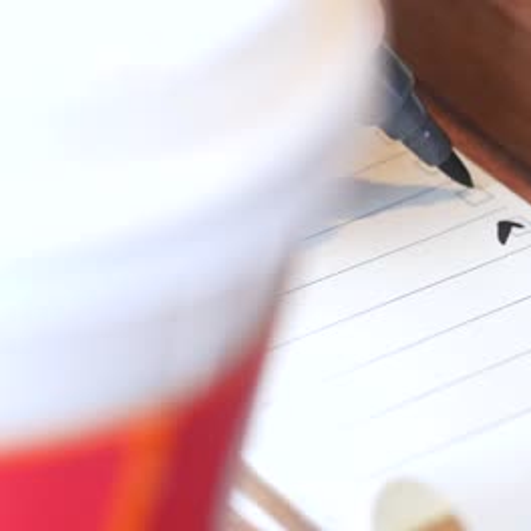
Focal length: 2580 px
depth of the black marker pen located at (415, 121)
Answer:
About 51.1 centimetres.
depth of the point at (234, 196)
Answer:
About 29.2 centimetres.
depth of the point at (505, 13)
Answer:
About 53.2 centimetres.
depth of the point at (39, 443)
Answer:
About 29.8 centimetres.
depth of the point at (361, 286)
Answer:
About 49.8 centimetres.
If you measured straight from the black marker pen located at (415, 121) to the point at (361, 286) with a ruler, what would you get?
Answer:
About 3.7 centimetres.
